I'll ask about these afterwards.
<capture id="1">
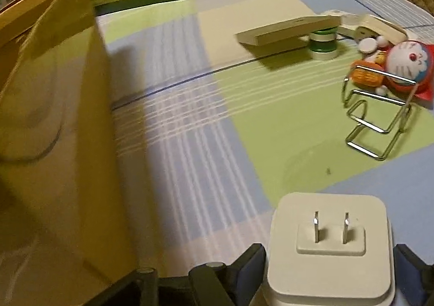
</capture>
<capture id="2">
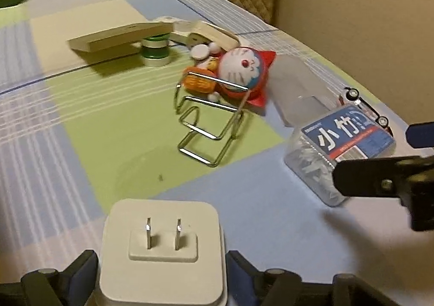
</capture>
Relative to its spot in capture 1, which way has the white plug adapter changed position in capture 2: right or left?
Left.
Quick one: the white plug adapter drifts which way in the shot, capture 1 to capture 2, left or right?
Left.
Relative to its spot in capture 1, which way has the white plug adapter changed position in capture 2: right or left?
Left.
